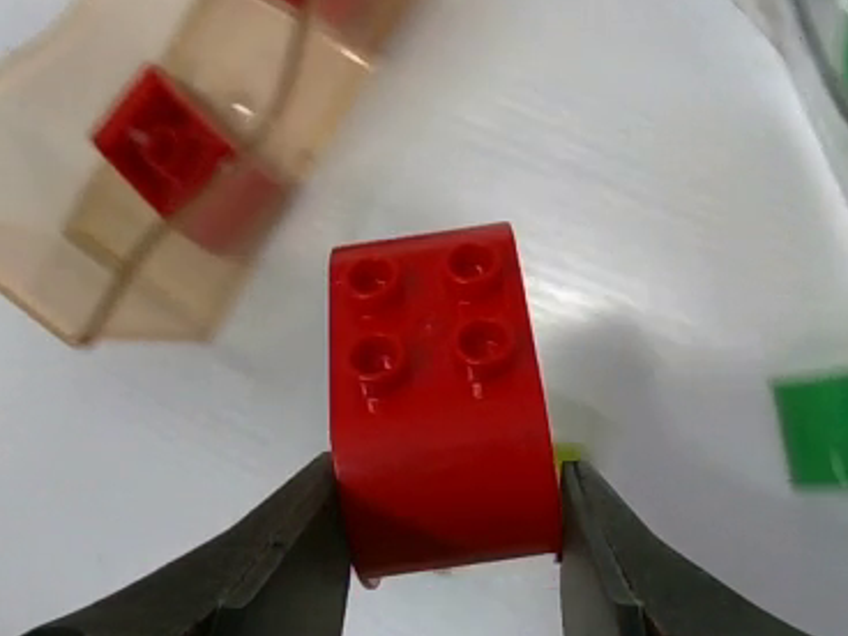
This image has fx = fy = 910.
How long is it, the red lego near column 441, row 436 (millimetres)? 55 millimetres
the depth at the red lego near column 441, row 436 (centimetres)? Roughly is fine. 13 centimetres
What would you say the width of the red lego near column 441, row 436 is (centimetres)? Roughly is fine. 3 centimetres
